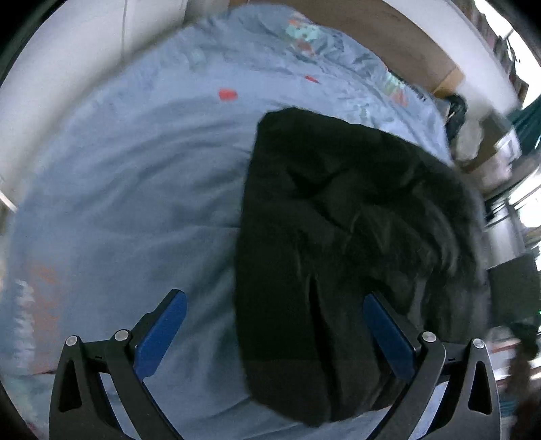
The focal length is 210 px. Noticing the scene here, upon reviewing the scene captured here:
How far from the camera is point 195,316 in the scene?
0.197 m

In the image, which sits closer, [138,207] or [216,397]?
[216,397]

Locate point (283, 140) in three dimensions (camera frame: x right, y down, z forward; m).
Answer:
(0.011, -0.098, 0.212)

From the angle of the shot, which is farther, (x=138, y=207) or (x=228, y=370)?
(x=138, y=207)

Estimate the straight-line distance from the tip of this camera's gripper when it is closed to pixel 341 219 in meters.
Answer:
0.092

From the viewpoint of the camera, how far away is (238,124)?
307mm

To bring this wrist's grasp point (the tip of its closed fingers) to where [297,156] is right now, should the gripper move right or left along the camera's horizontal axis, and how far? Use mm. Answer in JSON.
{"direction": "right", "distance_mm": 24}

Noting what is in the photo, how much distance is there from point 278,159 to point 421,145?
743mm

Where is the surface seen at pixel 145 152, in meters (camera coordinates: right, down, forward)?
(-0.180, -0.109, 0.236)

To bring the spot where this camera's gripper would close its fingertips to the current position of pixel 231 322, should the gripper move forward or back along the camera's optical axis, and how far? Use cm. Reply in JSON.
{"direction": "forward", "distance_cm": 7.7}

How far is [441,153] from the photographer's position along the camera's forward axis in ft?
2.421

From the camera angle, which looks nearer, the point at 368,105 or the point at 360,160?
the point at 360,160

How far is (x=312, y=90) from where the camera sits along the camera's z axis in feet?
1.470

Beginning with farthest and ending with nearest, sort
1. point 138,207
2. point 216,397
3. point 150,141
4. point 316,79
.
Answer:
point 316,79, point 150,141, point 138,207, point 216,397

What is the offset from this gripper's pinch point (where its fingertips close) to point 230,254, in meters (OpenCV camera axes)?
(-0.050, -0.007, 0.105)

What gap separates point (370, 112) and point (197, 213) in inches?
23.68

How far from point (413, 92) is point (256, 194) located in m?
1.171

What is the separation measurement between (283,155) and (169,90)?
0.966ft

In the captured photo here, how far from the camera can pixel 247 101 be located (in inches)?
13.39

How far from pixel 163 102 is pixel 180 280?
1.003ft

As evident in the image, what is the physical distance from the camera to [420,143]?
0.610 meters

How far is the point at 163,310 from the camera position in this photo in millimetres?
80

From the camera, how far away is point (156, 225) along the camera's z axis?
21.4 centimetres

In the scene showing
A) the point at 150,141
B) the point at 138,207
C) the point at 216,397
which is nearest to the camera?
the point at 216,397

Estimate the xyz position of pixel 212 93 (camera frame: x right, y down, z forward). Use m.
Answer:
(-0.118, -0.258, 0.320)

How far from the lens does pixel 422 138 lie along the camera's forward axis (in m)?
0.652

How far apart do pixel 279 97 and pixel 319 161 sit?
0.909ft
